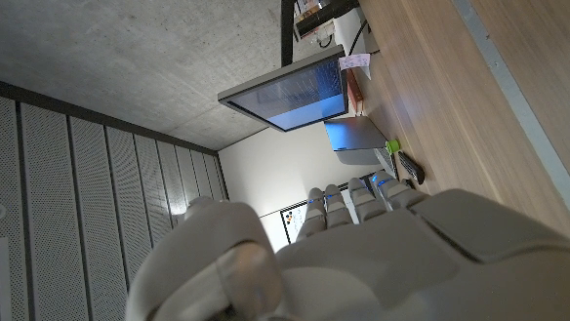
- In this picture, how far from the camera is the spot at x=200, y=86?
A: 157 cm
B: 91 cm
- A
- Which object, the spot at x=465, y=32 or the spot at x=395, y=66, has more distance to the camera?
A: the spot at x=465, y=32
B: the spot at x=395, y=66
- B
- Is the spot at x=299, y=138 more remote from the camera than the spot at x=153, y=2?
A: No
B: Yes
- B
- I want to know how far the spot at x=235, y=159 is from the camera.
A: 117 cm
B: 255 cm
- B
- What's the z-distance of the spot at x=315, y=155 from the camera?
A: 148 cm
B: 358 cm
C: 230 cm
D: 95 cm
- C
